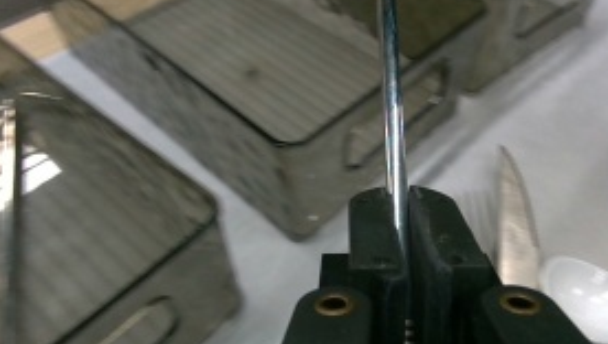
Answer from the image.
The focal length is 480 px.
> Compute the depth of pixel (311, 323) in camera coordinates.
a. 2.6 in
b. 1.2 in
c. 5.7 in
a.
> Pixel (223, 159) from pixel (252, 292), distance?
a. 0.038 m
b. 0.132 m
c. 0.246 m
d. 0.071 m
d.
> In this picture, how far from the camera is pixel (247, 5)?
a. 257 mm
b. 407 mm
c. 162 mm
b.
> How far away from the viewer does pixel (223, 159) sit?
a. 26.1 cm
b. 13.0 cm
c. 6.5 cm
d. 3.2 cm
a.
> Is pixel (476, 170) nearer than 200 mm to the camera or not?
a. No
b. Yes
a.
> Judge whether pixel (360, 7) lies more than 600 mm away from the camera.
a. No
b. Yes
a.
